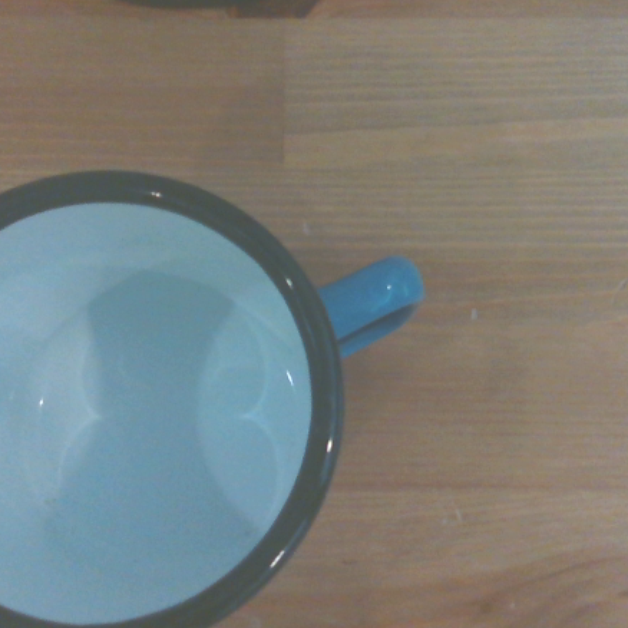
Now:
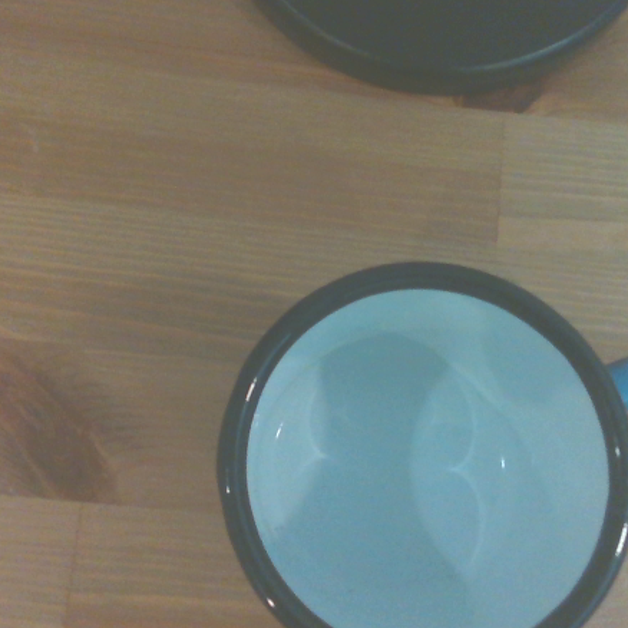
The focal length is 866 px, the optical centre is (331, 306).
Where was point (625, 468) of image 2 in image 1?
[328, 383]
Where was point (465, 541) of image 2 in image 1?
[260, 492]
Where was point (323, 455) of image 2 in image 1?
[99, 416]
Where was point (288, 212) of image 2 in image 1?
[50, 154]
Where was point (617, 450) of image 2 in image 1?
[319, 366]
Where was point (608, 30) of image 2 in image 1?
out of view
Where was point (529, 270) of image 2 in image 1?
[322, 189]
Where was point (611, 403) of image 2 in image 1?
[308, 311]
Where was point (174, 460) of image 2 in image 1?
out of view
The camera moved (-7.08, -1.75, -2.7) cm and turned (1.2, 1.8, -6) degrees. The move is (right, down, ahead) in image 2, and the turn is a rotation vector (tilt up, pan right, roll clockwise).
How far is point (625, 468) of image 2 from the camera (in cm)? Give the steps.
In image 1: (328, 383)
Lens distortion: small
Without the rotation = (328, 383) rotated by (-1.2, -1.8, 6) degrees = (292, 399)
Disparity in x = 292 − 625 = -333 px
Pixels from centre = 292 − 331 = -39 px
Depth = (focal length × move right − pixels from centre × move ahead) ÷ disparity = (866 × (-7.08) − (-39) × (-2.7)) ÷ (-333) = (-6131.28 − 105.3) ÷ (-333) = -6236.58 ÷ (-333) = 18.7 cm
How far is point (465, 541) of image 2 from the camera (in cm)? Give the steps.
In image 1: (260, 492)
Lens distortion: small
Without the rotation = (260, 492) rotated by (-1.2, -1.8, 6) degrees = (212, 502)
Disparity in x = 212 − 465 = -253 px
Pixels from centre = 212 − 331 = -119 px
Depth = (focal length × move right − pixels from centre × move ahead) ÷ disparity = (866 × (-7.08) − (-119) × (-2.7)) ÷ (-253) = (-6131.28 − 321.3) ÷ (-253) = -6452.58 ÷ (-253) = 25.5 cm
